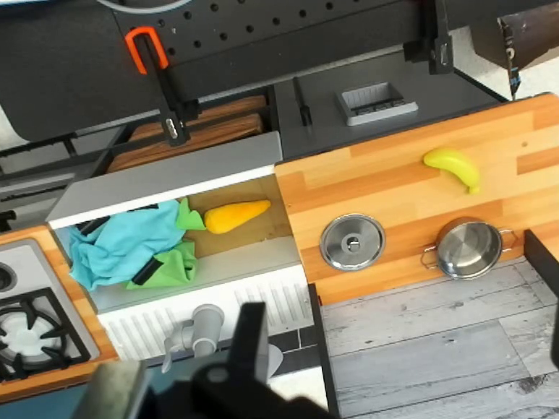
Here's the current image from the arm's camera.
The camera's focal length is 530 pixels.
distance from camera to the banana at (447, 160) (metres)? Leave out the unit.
0.730

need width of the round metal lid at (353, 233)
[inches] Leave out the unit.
3.8

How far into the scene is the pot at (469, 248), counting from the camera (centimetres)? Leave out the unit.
82.9

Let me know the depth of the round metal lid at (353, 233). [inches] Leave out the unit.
31.5

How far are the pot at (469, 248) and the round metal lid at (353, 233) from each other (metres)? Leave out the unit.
0.186

